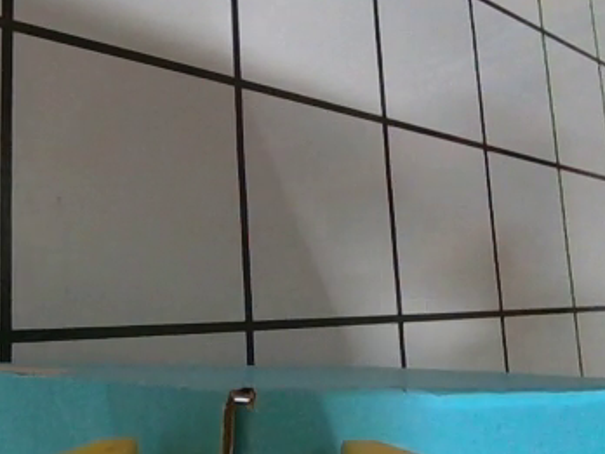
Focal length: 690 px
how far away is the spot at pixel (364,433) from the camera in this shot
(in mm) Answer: 104 mm
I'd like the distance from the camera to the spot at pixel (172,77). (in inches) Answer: 10.2 in
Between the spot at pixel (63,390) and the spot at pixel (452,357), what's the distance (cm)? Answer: 28.9 cm
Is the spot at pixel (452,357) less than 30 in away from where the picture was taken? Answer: Yes
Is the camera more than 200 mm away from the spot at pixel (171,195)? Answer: Yes
